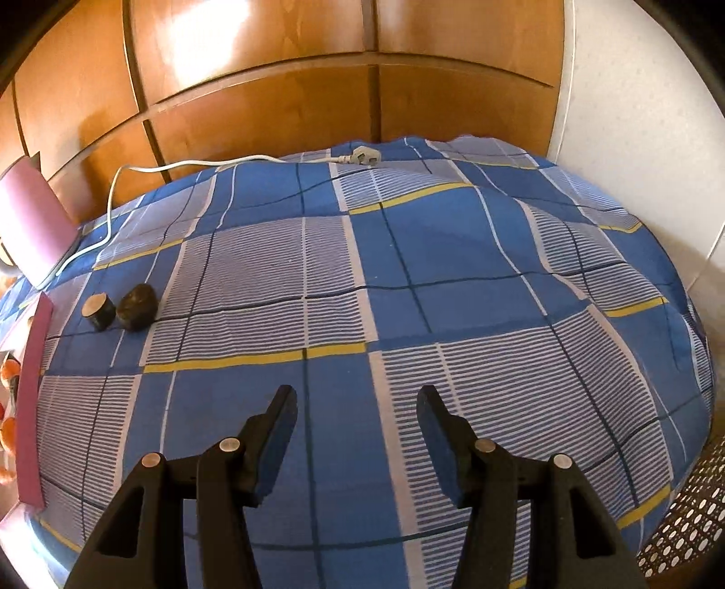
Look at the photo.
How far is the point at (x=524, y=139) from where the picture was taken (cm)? Approximately 39.6 centimeters.
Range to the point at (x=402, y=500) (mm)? Approximately 104 millimeters.
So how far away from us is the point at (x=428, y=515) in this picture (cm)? Approximately 9.7 centimeters.
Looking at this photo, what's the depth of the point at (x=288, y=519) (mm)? Approximately 100 millimeters.
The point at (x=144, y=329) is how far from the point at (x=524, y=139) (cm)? Approximately 66.0 centimeters.
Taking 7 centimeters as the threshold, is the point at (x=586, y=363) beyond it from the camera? Yes.
